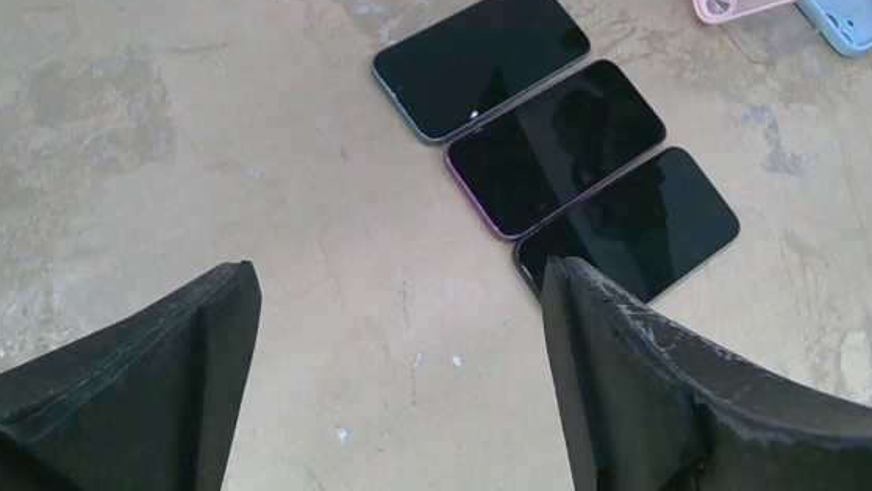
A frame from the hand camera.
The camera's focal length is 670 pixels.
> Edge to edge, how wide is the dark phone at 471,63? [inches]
about 2.7 in
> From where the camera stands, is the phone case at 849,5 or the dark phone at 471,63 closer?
the dark phone
